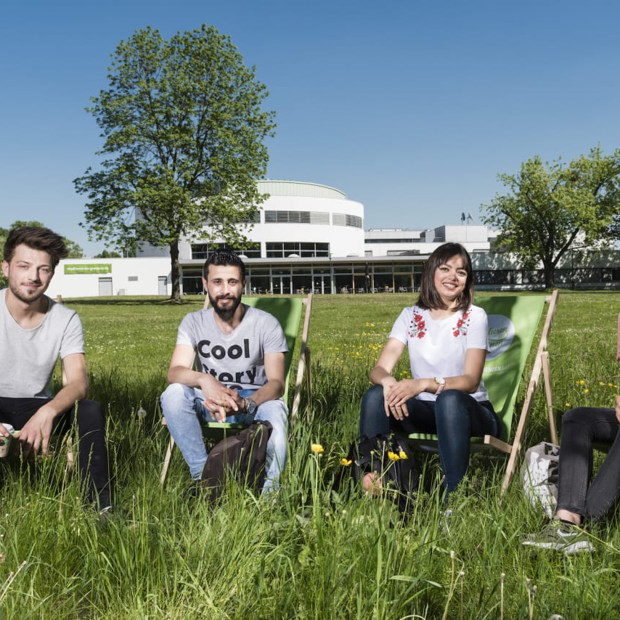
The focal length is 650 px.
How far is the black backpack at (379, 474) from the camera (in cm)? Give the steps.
Edge pixels: (402, 436), (402, 514)
Actual span ≈ 33.4 cm
Apparent span = 514 − 436 = 78 px
Distance from the camera = focal length × actual span ÷ apparent span = 650 × 33.4 ÷ 78 = 278.3 cm
